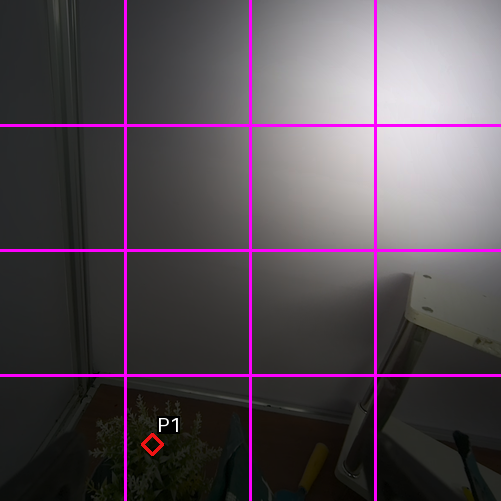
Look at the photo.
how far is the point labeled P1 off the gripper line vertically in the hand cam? down 21.9 cm
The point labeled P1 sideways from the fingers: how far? left 7.4 cm
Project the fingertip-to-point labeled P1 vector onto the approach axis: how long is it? 13.9 cm
